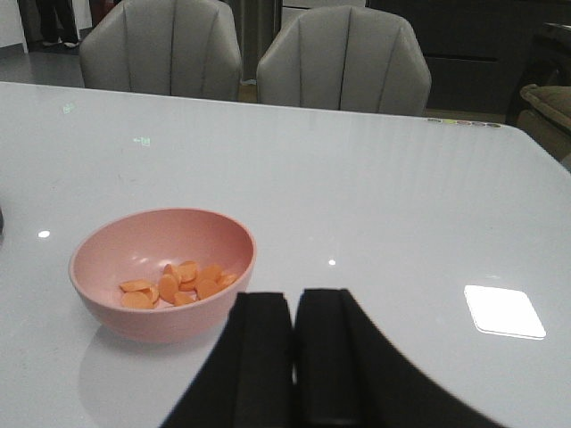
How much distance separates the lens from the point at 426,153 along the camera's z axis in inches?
27.65

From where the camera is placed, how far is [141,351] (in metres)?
0.321

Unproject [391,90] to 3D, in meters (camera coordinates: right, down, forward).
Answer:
(0.299, -0.314, 1.220)

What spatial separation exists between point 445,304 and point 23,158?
0.566 meters

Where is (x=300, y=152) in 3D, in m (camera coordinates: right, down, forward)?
(0.027, -0.079, 0.683)

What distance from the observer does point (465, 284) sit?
1.346 ft

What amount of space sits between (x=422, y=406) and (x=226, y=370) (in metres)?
0.034

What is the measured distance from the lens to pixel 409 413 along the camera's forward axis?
2.67 inches

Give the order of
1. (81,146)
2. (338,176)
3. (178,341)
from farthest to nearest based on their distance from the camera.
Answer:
(81,146), (338,176), (178,341)

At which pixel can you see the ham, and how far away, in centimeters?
[179, 283], 36.8 centimeters

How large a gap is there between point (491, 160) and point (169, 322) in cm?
58.5

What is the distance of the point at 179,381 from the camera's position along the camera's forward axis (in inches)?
11.84

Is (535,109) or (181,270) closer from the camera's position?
(181,270)

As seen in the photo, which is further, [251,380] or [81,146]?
[81,146]

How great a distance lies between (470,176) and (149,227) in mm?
466

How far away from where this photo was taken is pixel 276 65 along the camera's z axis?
3.988 ft

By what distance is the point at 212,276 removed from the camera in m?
0.368

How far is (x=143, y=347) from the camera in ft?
1.066

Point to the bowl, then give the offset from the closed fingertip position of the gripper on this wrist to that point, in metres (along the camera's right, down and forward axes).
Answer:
[161,277], offset (-0.105, 0.030, 0.253)
